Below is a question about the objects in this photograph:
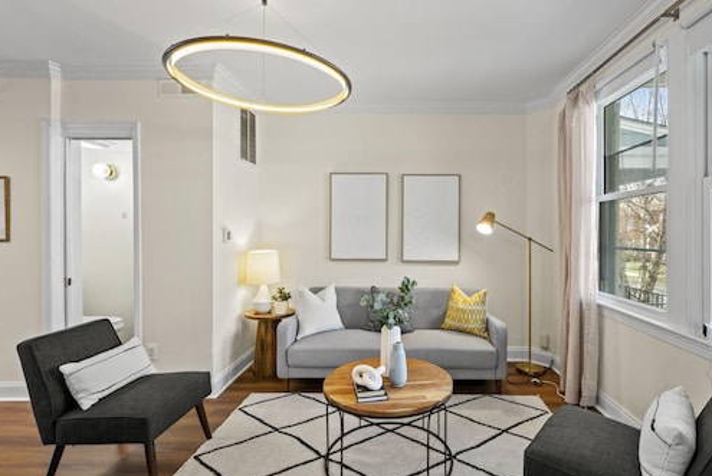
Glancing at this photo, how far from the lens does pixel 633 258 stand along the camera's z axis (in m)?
2.85

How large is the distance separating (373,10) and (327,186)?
7.13 feet

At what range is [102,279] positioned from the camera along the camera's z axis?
525 cm

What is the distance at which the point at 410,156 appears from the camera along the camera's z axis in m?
4.43

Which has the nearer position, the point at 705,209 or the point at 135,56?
the point at 705,209

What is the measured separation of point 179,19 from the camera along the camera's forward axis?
2.80 meters

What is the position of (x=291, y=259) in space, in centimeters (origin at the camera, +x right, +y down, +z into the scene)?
(-66, 23, 459)

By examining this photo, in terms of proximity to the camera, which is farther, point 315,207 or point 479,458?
point 315,207

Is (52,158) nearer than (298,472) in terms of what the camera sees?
No

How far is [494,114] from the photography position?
4304 millimetres

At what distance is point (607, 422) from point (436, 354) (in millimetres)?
1574

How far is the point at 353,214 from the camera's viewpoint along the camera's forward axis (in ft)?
14.7

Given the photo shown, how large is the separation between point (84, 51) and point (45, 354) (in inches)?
87.9

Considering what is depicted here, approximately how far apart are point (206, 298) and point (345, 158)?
1.95 m

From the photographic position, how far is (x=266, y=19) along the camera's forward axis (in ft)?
8.96

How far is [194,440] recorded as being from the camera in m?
2.86

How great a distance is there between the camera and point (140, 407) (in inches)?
90.1

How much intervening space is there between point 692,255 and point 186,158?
11.7ft

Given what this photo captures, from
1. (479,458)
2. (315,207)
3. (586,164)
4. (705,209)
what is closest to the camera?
(705,209)

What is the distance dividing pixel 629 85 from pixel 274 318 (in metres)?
3.35

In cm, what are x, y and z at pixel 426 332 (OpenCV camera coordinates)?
(65, 86, 384)

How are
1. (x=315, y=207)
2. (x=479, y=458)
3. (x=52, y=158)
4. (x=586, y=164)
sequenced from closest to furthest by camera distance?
(x=479, y=458), (x=586, y=164), (x=52, y=158), (x=315, y=207)

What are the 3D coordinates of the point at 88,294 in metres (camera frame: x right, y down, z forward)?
(-3.07, 0.65, 5.27)
